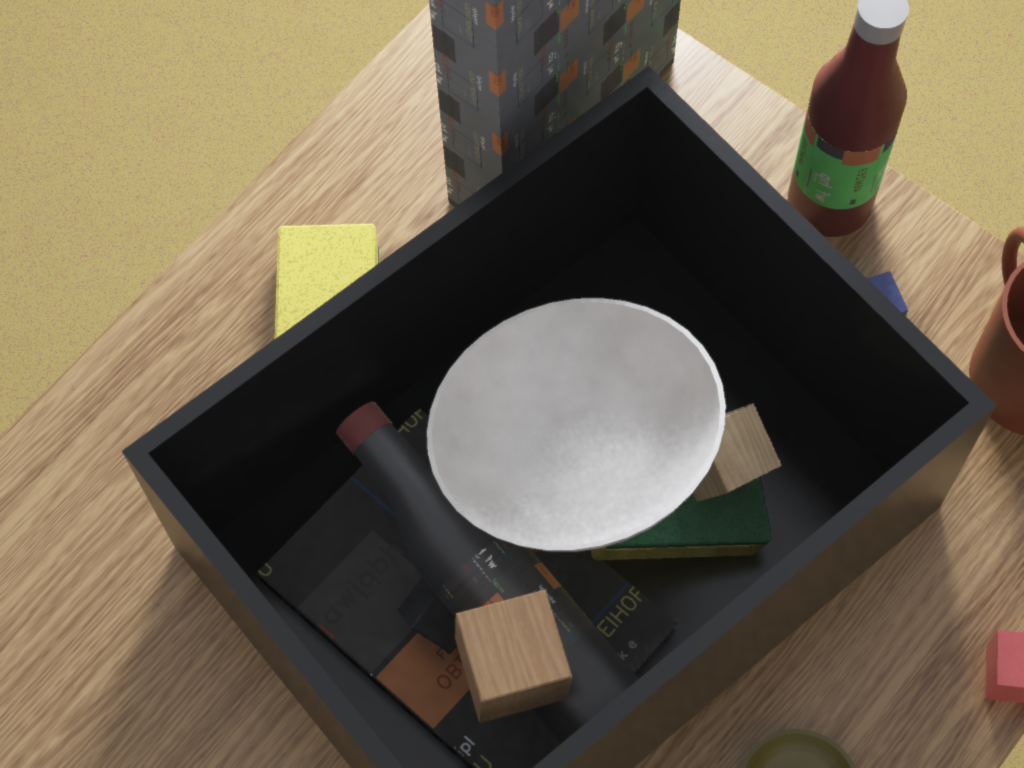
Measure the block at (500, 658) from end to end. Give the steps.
Real size ≈ 5.5 cm
Opposite edges: (464, 669), (561, 642)
Size in pixels = √((561 − 464)² + (669 − 642)²) = 101 px
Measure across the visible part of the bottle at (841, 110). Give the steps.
Real size ≈ 5.8 cm
Opposite edges: (809, 100), (897, 128)
Size in pixels = √((897 − 809)² + (128 − 100)²) = 92 px
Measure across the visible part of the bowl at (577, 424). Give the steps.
Real size ≈ 17.6 cm
Opposite edges: (428, 449), (724, 400)
Size in pixels = √((724 − 428)² + (449 − 400)²) = 300 px
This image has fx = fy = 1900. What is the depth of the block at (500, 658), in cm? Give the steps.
Distance = focal length × real size / size in pixels = 1900 × 5.5 / 101 = 103.5 cm
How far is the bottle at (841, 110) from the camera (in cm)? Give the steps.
Distance = focal length × real size / size in pixels = 1900 × 5.8 / 92 = 119.8 cm
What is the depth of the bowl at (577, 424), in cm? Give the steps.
Distance = focal length × real size / size in pixels = 1900 × 17.6 / 300 = 111.5 cm
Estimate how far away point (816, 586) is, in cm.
113.0
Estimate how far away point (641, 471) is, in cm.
113.0
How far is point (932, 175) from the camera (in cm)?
228.0
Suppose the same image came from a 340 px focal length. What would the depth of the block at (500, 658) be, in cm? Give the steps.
Distance = focal length × real size / size in pixels = 340 × 5.5 / 101 = 18.5 cm
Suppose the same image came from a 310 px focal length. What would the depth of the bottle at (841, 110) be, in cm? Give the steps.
Distance = focal length × real size / size in pixels = 310 × 5.8 / 92 = 19.5 cm
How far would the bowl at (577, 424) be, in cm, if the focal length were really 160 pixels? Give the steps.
Distance = focal length × real size / size in pixels = 160 × 17.6 / 300 = 9.4 cm
